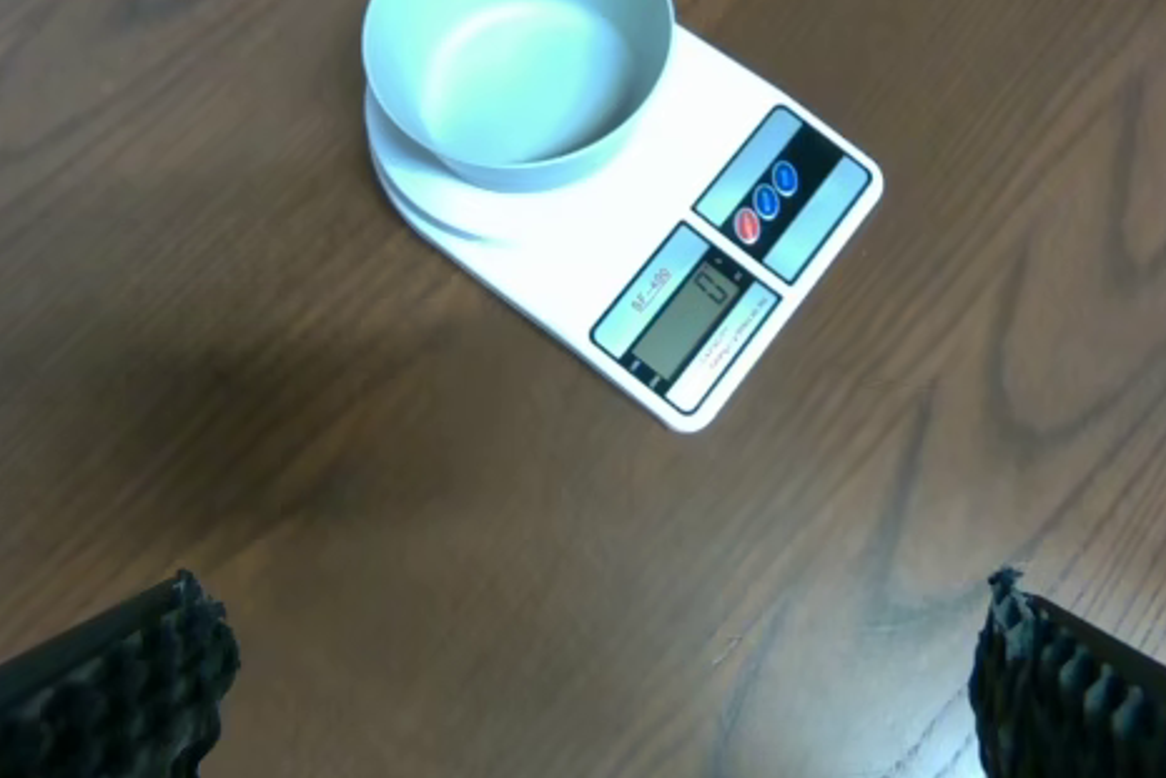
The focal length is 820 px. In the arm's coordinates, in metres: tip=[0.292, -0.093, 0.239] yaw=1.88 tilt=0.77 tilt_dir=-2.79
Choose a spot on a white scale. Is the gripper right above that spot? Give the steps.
White scale: at (660, 259)
Where the gripper would land: (627, 620)
Gap right in the image ≈ 0.014 m
Gap up in the image ≈ 0.147 m
Image right, in the arm's axes = (cos(yaw), sin(yaw)) = (cos(1.88), sin(1.88)) = (-0.304, 0.953)
Image up, in the arm's axes = (-sin(yaw), cos(yaw)) = (-0.953, -0.304)
Move = gap right × image right + gap up × image up = 0.014 × (-0.304, 0.953) + 0.147 × (-0.953, -0.304) = (-0.144, -0.031) m
New position = tip + move = (0.292, -0.093) + (-0.144, -0.031) = (0.148, -0.124) m
Distance to move = √((-0.144)² + (-0.031)²) = 0.147 m
Lined up (within 0.02 m)? 0.147 ≥ 0.02, so no
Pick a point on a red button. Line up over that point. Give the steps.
Red button: at (748, 227)
Where the gripper would land: (627, 620)
Gap right in the image ≈ 0.053 m
Gap up in the image ≈ 0.163 m
Image right, in the arm's axes = (cos(yaw), sin(yaw)) = (cos(1.88), sin(1.88)) = (-0.304, 0.953)
Image up, in the arm's axes = (-sin(yaw), cos(yaw)) = (-0.953, -0.304)
Move = gap right × image right + gap up × image up = 0.053 × (-0.304, 0.953) + 0.163 × (-0.953, -0.304) = (-0.171, 0.001) m
New position = tip + move = (0.292, -0.093) + (-0.171, 0.001) = (0.121, -0.092) m
Distance to move = √((-0.171)² + 0.001²) = 0.171 m
Lined up before moving (within 0.02 m)? 0.171 ≥ 0.02, so no
